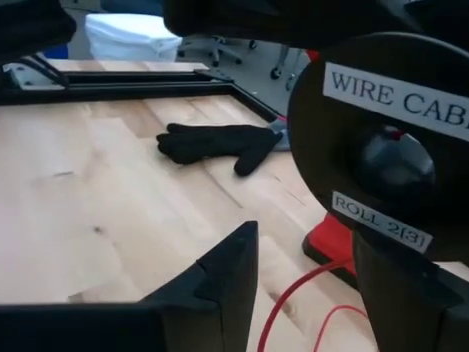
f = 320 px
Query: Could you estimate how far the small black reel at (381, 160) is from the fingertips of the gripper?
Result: 4 centimeters
